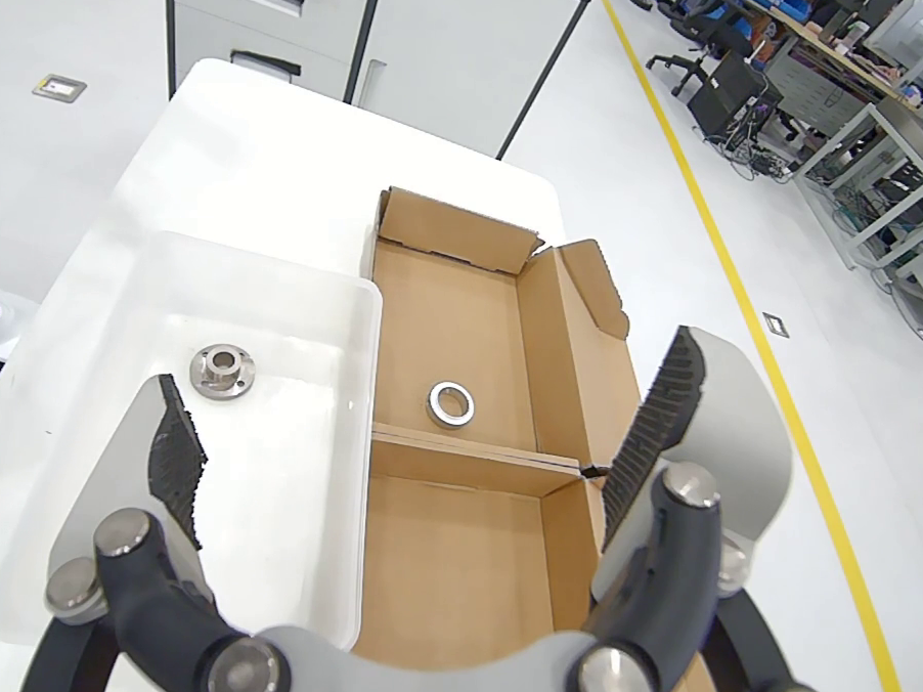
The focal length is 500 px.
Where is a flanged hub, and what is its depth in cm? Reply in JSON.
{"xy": [220, 369], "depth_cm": 43.2}
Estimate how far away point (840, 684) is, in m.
1.30
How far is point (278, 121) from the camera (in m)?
0.70
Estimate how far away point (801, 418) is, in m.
1.92
